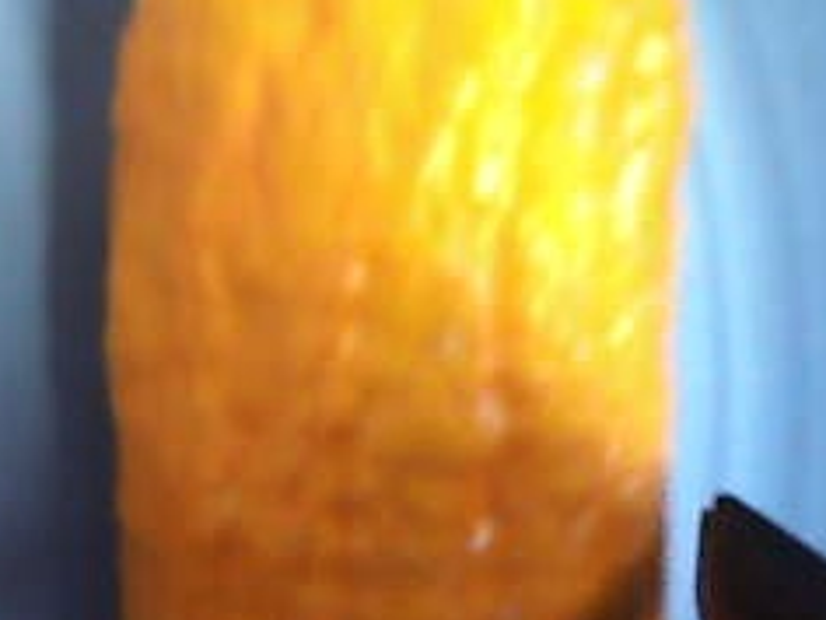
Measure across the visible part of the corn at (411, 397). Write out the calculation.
Actual size ≈ 4.2 cm
Edge pixels: (110, 387), (670, 407)
Apparent size = sqrt((670 - 110)^2 + (407 - 387)^2) = 560 px
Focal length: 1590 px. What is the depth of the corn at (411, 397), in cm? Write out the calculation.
Depth = focal length * actual size / apparent size = 1590 * 4.2 / 560 = 11.9 cm
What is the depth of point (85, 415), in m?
0.140
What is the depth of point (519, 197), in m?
0.110
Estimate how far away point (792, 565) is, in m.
0.107
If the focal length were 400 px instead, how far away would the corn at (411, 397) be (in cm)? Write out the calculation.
Depth = focal length * actual size / apparent size = 400 * 4.2 / 560 = 3.0 cm
